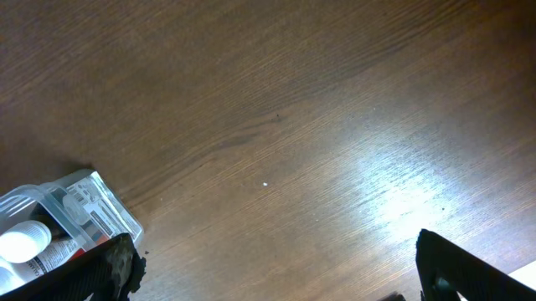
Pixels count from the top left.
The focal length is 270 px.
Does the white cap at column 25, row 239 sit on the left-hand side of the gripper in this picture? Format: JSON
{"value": true}
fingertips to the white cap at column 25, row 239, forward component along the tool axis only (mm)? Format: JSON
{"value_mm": 96}
